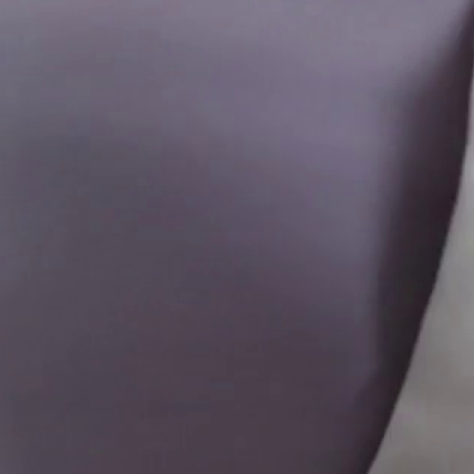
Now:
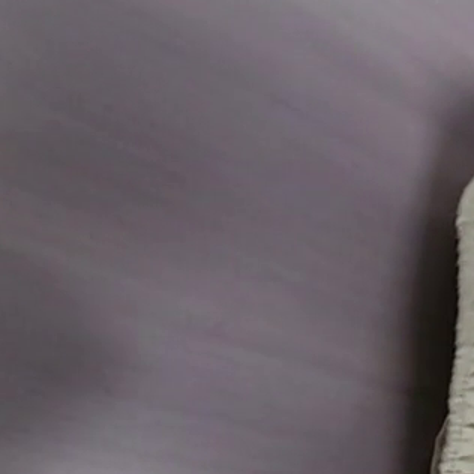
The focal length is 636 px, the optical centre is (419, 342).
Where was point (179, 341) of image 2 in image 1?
out of view
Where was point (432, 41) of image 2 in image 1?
out of view
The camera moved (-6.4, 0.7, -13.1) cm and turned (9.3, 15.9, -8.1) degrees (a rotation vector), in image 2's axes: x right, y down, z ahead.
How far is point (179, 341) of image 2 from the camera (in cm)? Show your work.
Match in image 1: out of view, so can't triangulate
Estimated depth: about 13.7 cm
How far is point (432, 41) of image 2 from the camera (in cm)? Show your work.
Match in image 1: out of view, so can't triangulate
Estimated depth: about 17.9 cm
